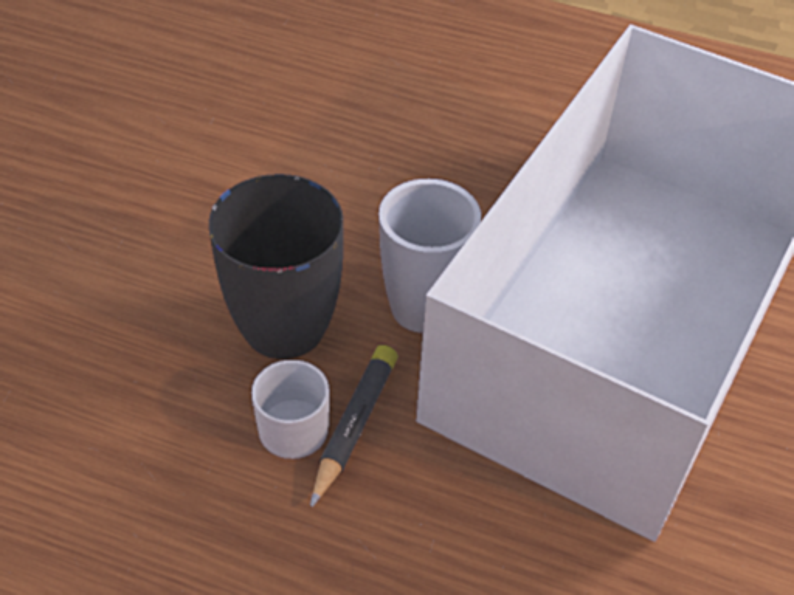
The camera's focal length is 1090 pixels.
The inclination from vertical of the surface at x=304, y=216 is 2 degrees.
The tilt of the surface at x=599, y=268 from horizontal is 0 degrees.
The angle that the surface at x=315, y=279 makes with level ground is 89 degrees.
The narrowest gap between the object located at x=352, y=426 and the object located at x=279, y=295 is 4 centimetres.
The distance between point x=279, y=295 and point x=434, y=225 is 16 centimetres.
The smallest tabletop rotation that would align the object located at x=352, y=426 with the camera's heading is 19 degrees.
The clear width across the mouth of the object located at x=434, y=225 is 7 centimetres.
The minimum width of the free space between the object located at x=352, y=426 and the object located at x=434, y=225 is 3 centimetres.
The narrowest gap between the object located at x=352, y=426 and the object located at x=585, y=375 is 3 centimetres.
